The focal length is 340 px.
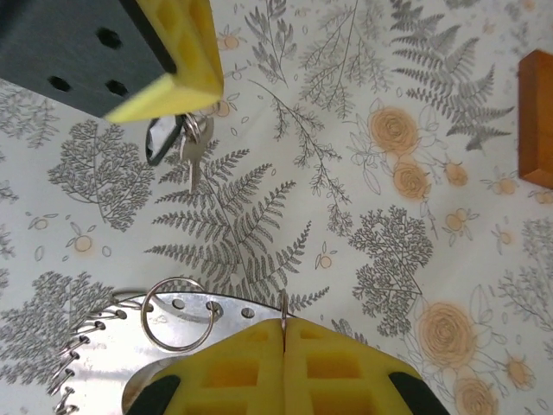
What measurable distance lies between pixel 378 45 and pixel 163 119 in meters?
0.21

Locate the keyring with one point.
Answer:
(144, 322)

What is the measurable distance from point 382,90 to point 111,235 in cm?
22.0

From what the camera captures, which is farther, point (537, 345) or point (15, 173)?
point (537, 345)

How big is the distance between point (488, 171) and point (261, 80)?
0.19m

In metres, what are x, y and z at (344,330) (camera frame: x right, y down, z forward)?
(0.040, 0.075, 0.204)

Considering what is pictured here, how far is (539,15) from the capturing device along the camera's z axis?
1.080ft

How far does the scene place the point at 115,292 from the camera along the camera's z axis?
187 mm

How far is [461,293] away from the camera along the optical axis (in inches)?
8.89

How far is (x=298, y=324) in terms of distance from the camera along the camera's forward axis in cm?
8.5

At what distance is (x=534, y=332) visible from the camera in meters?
0.23

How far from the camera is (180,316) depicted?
0.19 meters

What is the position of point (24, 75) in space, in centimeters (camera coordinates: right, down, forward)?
(-7.4, -3.8, 9.8)

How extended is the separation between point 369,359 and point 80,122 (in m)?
0.22

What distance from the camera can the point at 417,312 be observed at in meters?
0.22

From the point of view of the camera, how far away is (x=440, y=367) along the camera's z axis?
0.21 m

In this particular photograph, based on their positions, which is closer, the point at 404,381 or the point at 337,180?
the point at 404,381

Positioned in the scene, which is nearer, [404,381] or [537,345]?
[404,381]
